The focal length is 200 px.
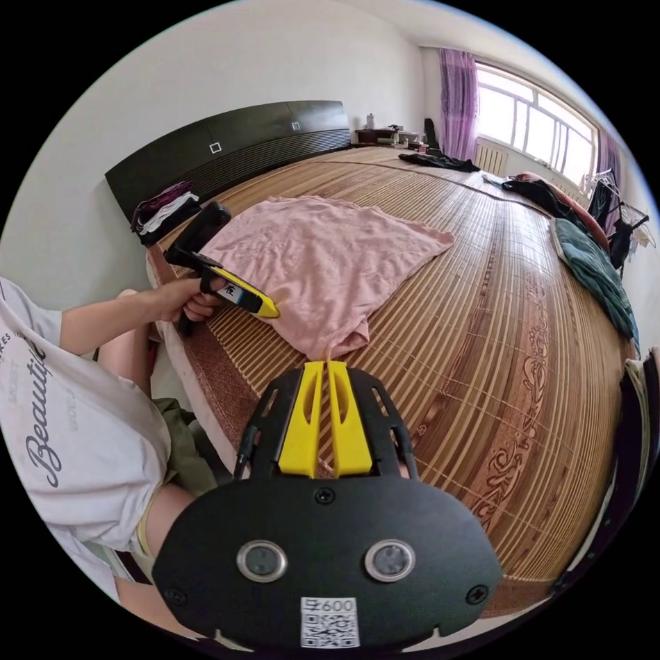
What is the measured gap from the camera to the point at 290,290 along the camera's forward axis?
12.70 inches

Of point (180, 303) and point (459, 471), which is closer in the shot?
point (459, 471)

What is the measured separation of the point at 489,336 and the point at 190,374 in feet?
1.520

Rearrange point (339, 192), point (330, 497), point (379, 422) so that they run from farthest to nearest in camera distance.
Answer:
point (339, 192) → point (379, 422) → point (330, 497)

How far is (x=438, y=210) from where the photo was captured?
463mm

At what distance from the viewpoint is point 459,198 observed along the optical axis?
20.55 inches

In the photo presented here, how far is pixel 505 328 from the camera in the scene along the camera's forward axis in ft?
0.695

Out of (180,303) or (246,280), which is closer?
(180,303)

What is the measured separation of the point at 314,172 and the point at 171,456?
4.185 ft

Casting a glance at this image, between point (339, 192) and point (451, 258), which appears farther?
point (339, 192)

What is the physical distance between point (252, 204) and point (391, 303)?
0.709m

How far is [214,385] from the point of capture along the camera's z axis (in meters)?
0.254

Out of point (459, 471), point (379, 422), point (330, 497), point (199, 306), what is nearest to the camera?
point (330, 497)

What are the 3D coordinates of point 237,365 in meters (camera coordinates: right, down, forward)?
(-0.134, 0.051, 0.265)

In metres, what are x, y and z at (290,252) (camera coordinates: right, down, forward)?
(-0.082, -0.163, 0.394)

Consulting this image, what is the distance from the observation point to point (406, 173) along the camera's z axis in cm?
70.3

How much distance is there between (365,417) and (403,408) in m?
0.147

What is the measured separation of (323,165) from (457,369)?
126.0 cm

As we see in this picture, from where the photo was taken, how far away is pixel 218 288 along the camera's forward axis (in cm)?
25.4

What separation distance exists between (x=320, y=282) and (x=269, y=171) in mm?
1566

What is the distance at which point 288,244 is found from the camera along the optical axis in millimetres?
410

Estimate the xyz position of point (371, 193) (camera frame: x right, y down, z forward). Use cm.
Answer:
(13.6, -45.3, 55.9)

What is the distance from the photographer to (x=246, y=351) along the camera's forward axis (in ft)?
0.909
